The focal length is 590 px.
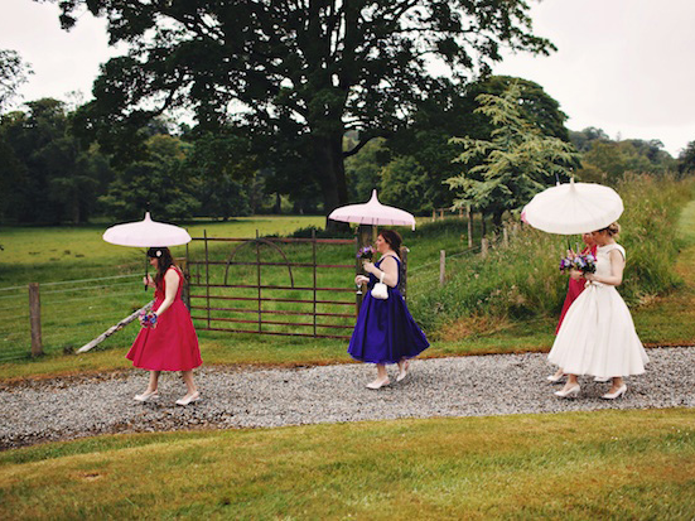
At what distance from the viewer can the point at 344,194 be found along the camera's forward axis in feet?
96.3

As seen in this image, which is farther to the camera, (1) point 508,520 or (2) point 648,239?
(2) point 648,239

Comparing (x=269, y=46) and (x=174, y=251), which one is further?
(x=174, y=251)

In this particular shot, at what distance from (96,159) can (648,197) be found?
49360 millimetres

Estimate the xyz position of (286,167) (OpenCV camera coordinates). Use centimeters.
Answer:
(-302, -467, 2966)

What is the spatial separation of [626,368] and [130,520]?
556 centimetres

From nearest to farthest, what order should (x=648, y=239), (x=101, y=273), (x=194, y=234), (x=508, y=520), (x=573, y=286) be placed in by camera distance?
1. (x=508, y=520)
2. (x=573, y=286)
3. (x=648, y=239)
4. (x=101, y=273)
5. (x=194, y=234)

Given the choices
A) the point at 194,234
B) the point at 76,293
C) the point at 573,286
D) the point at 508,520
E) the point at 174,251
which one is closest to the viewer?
the point at 508,520

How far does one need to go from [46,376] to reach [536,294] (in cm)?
920

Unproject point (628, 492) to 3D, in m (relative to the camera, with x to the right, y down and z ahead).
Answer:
(2.07, 1.71, 4.29)

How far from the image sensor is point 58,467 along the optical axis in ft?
17.9

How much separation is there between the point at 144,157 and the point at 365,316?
23.4 metres

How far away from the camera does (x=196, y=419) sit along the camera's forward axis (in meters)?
7.42

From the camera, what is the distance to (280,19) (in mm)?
27461

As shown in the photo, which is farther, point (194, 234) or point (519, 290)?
point (194, 234)

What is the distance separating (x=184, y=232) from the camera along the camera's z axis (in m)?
8.06

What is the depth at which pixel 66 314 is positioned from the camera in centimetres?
1800

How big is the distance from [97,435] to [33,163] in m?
53.9

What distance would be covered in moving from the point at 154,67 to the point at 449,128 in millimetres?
13004

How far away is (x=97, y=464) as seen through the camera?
214 inches

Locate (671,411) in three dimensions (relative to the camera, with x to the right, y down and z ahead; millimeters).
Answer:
(3628, 1694, 6502)

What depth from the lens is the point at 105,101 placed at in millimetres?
25689

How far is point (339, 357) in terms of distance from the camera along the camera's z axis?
1069 cm
